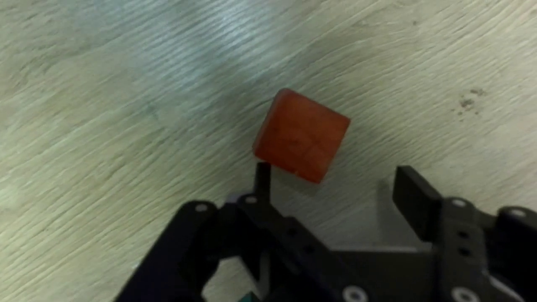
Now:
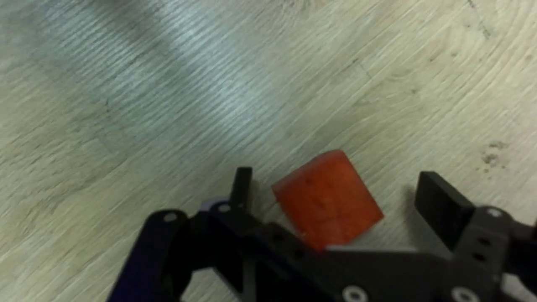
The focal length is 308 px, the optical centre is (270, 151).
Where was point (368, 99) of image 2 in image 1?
[368, 22]
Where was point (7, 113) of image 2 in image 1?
out of view
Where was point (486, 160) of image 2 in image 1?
[463, 104]
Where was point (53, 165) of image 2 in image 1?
[50, 25]
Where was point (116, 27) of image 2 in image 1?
out of view
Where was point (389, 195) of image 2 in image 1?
[365, 118]
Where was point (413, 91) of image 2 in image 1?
[414, 23]
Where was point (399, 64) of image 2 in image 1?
out of view
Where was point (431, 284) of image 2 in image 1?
on the gripper
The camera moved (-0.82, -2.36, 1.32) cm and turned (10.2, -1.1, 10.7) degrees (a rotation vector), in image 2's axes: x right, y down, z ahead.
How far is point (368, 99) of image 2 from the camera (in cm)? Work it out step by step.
In image 1: (368, 22)
Lens distortion: small
Without the rotation = (368, 22) rotated by (-10.2, 1.1, -10.7) degrees = (349, 67)
Parallax in y = 67 - 99 = -32 px
Pixels from centre = 67 - 151 = -84 px
Depth = (focal length × move down - pixels from centre × move ahead) / parallax = (308 × (-2.36) - (-84) × 1.32) / (-32) = (-726.88 - (-110.88)) / (-32) = -616 / (-32) = 19.2 cm
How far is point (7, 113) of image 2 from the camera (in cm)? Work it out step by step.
In image 1: out of view, so can't triangulate
Depth ≈ 17.7 cm
